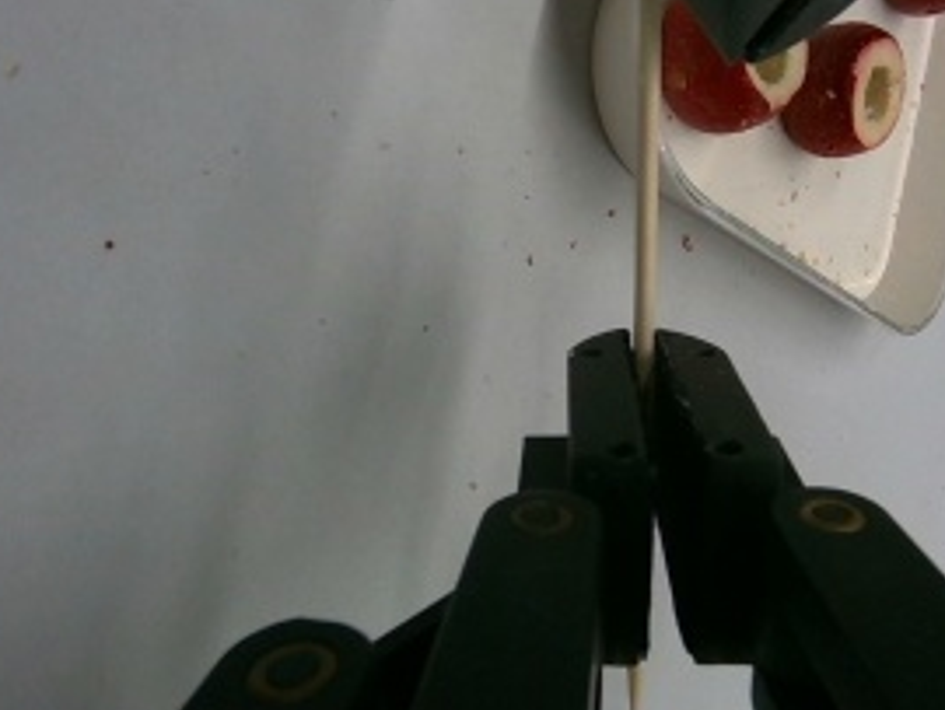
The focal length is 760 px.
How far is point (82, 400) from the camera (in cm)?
9.2
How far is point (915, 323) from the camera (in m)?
0.21
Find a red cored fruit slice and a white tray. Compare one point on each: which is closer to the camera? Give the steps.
Red cored fruit slice: at (841, 110), depth: about 17.2 cm
White tray: at (848, 218), depth: about 21.4 cm
Comparison: 17.2 < 21.4
Closer: red cored fruit slice
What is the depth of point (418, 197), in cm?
12.2
